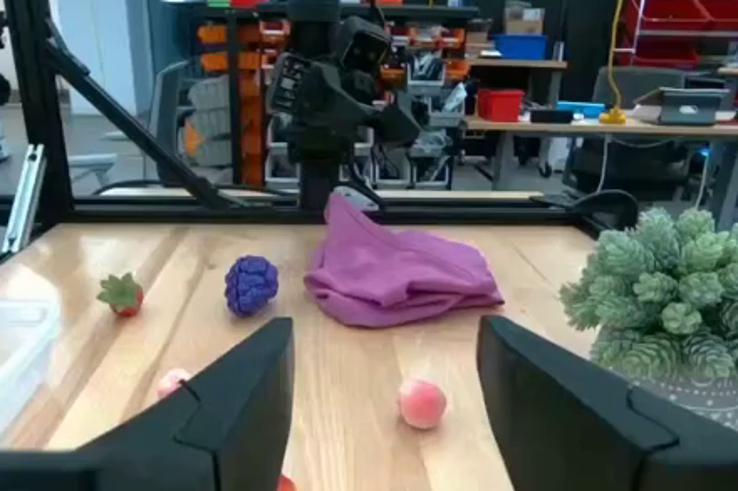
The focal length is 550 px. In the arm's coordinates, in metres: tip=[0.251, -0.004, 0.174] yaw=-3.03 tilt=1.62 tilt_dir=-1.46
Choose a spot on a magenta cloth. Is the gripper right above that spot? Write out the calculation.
Magenta cloth: at (388, 277)
Going straight down, the gripper lands: below the picture
Offset right in the picture ≈ 0.041 m
Offset up in the picture ≈ 0.397 m
Picture right, in the arm's axes = (cos(yaw), sin(yaw)) = (cos(-3.03), sin(-3.03)) = (-0.994, -0.111)
Picture up, in the arm's axes = (-sin(yaw), cos(yaw)) = (0.111, -0.994)
Move = offset right · picture right + offset up · picture up = 0.041 · (-0.994, -0.111) + 0.397 · (0.111, -0.994) = (0.003, -0.399) m
Target = tip + move = (0.251, -0.004) + (0.003, -0.399) = (0.254, -0.403) m
Distance to move = √(0.003² + (-0.399)²) = 0.399 m
Lined up (within 0.02 m)? 0.399 ≥ 0.02, so no
